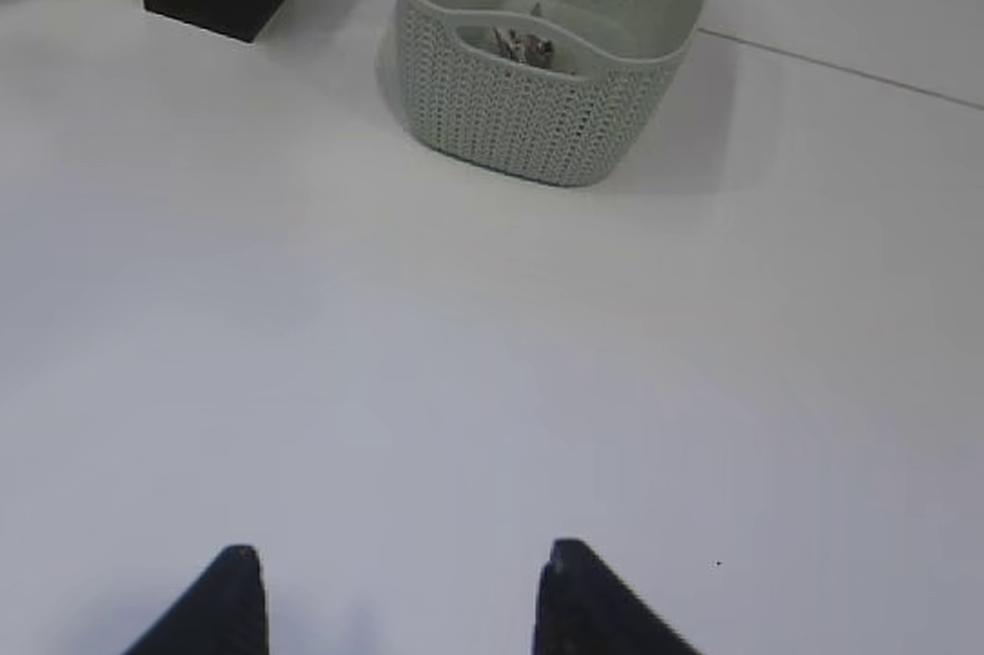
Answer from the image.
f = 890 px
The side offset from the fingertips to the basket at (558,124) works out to 0.09m right.
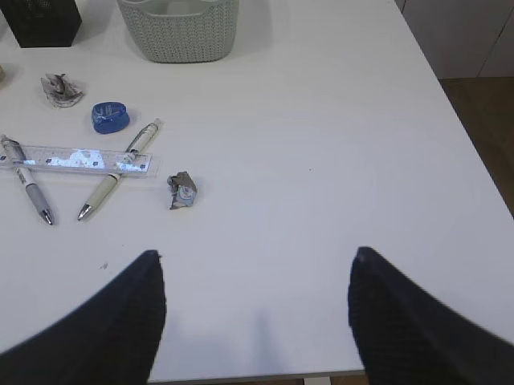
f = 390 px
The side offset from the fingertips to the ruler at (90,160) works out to 0.17m left.
